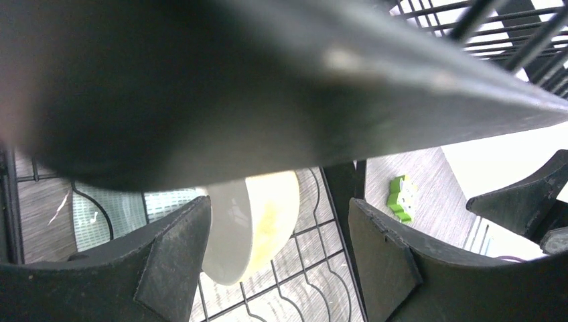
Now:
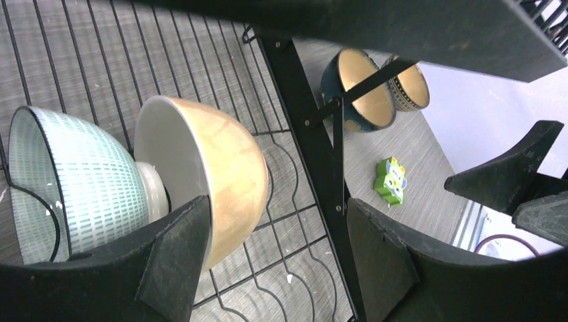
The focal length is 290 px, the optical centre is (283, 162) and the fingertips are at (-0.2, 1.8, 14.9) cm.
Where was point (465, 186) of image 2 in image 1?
[487, 208]
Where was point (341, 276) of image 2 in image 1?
[355, 288]
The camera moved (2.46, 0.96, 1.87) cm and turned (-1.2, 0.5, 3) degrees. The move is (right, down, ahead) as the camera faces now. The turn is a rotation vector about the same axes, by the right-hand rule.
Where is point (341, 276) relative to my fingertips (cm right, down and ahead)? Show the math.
Same point in image 1: (355, 288)
Lens distortion: small
With the camera's turn undone = (355, 288) rotated by (1.2, -0.5, -3) degrees = (358, 277)
Disparity in x = 358 - 341 = 17 px
Pixels from centre = 358 - 283 = 75 px
Depth = (focal length * move right - pixels from centre * move ahead) / disparity = (290 * 2.46 - 75 * 1.87) / 17 = (713.4 - 140.25) / 17 = 573.15 / 17 = 33.7 cm
Right of the camera = (x - centre x) * depth / focal length = (341 - 283) * 33.7 / 290 = 6.7 cm
Down from the camera = (y - centre y) * depth / focal length = (276 - 162) * 33.7 / 290 = 13.2 cm
Offset = (right, down, depth) - fingertips = (6.7, 13.2, 33.7) - (-0.2, 1.8, 14.9) = (6.9, 11.4, 18.8) cm
Between the fingers? no
